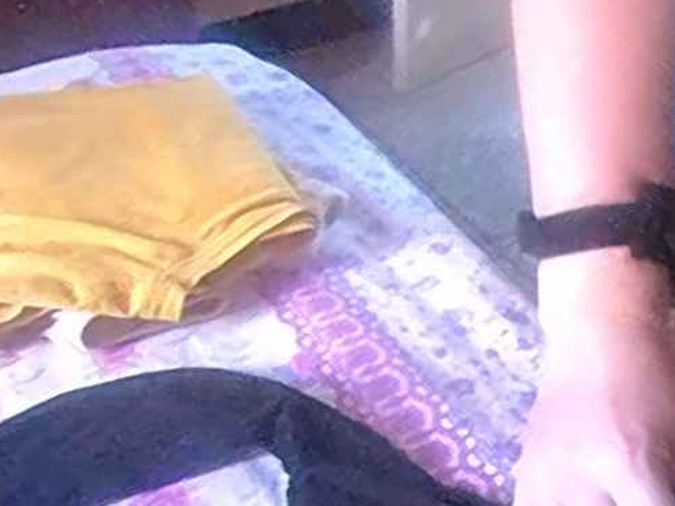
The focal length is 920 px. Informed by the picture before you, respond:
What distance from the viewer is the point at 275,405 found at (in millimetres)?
580

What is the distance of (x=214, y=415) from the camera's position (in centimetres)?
57.2

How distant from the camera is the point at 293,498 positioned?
1.721 feet

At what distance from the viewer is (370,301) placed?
676mm

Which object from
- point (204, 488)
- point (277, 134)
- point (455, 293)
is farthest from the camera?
point (277, 134)

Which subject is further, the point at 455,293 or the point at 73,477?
the point at 455,293

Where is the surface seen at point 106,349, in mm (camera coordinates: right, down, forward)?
(-156, 65, 623)

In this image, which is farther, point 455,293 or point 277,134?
point 277,134

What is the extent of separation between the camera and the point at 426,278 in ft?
2.31

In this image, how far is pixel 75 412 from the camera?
0.57m

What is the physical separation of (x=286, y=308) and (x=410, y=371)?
11.2 centimetres

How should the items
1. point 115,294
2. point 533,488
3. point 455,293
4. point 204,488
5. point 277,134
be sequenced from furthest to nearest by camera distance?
point 277,134 → point 455,293 → point 115,294 → point 204,488 → point 533,488

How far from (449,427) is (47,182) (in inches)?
14.50

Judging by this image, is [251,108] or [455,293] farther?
[251,108]

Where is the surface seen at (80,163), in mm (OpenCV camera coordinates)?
(-203, -71, 729)

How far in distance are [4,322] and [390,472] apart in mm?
280

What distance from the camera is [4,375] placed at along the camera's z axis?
624 millimetres

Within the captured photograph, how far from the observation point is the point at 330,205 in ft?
2.45

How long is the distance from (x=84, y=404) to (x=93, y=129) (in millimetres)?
299

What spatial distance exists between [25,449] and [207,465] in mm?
108

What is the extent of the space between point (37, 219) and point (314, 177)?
23.9cm

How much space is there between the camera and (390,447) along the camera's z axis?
1.817 feet

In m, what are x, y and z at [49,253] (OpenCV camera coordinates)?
(-0.199, 0.000, 0.643)
